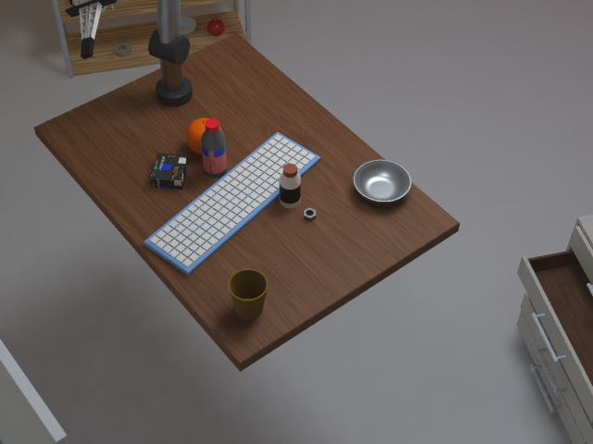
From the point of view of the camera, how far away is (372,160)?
213.6cm

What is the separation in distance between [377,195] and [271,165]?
0.816ft

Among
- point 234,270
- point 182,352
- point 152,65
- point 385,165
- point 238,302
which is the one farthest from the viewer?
point 152,65

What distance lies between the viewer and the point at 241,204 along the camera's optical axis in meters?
2.068

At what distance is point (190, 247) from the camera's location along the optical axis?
1.988 m

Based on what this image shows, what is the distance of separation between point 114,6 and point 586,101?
1833mm

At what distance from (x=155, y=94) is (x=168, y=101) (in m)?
0.063

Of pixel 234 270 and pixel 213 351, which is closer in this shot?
pixel 234 270

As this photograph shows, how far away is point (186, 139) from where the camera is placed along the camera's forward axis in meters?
2.161

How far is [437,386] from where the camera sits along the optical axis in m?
2.843

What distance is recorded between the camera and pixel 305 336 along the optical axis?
2955 millimetres

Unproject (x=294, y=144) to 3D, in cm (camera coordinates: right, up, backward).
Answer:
(-0.5, 17.7, -219.0)

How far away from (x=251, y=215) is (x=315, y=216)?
13.7 cm

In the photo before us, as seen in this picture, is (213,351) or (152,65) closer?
(213,351)

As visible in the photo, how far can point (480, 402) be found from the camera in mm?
2807

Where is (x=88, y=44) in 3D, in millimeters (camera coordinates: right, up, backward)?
(-415, 354, -1912)

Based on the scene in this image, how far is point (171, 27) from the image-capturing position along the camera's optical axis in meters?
2.146

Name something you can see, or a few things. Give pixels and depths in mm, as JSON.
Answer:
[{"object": "cup", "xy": [248, 289], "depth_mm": 1906}, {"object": "bottle", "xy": [213, 150], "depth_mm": 2074}]
